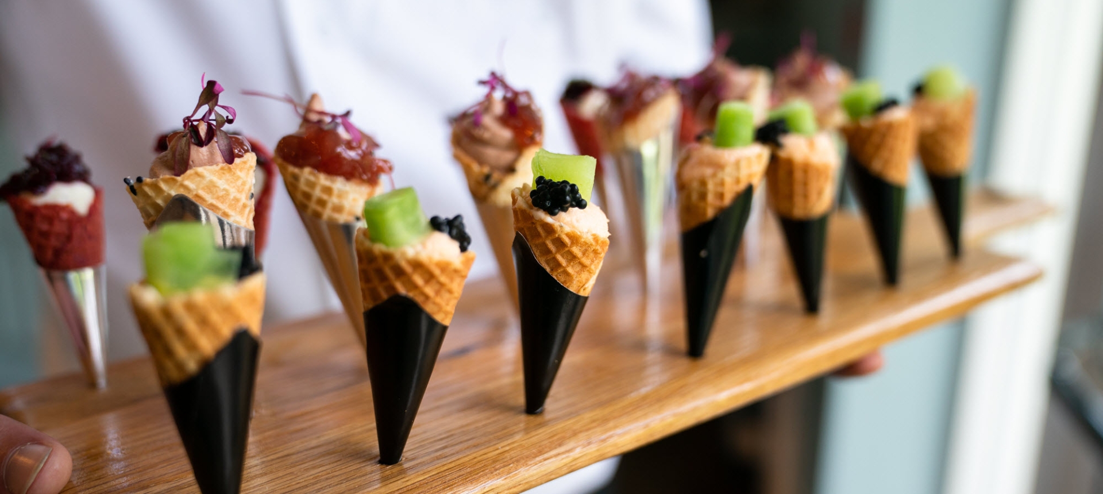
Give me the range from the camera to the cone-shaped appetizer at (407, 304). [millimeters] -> Approximately 223 mm.
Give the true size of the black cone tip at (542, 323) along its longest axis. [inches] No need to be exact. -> It's about 2 in long.
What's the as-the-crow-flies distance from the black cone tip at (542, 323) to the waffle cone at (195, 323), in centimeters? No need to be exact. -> About 10 cm, straight-line.
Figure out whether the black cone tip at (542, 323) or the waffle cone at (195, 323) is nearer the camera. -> That's the waffle cone.
